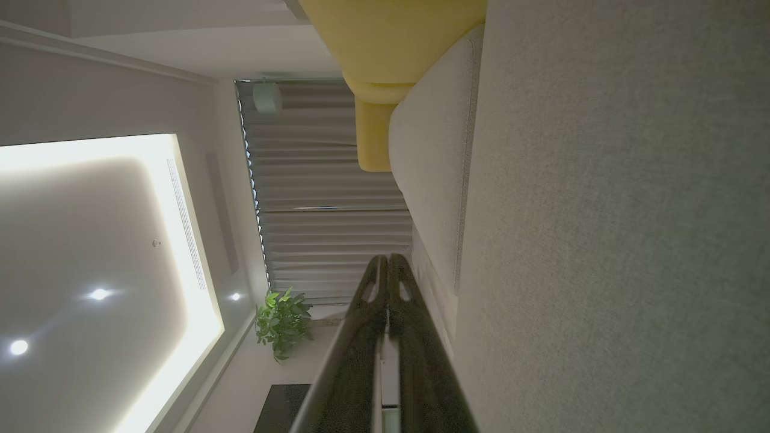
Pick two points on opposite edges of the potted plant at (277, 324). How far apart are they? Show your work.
Real size ~ 72.6 cm
Opposite edges: (258, 340), (304, 304)
Size in pixels = sqrt((304 - 258)**2 + (340 - 304)**2) = 58 px
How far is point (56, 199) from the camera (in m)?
1.754
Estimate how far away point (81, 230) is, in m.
1.931
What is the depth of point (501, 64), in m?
0.284
